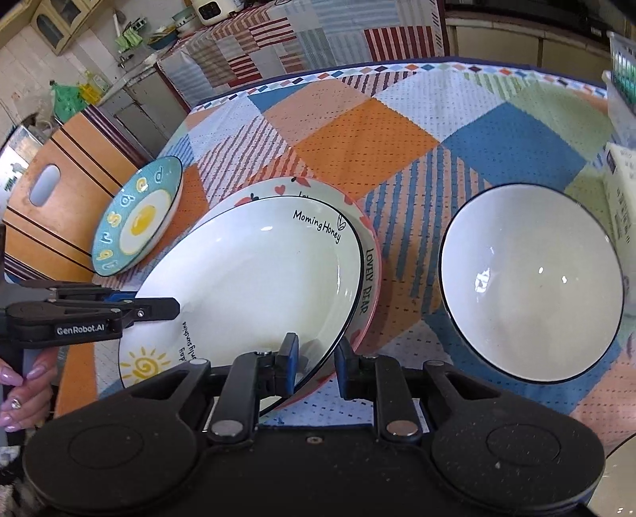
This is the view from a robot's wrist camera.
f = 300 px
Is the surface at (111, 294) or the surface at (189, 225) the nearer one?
surface at (111, 294)
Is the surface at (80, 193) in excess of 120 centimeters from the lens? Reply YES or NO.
NO.
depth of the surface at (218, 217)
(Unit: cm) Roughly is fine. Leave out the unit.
24
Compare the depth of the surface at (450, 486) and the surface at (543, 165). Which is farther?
surface at (543, 165)
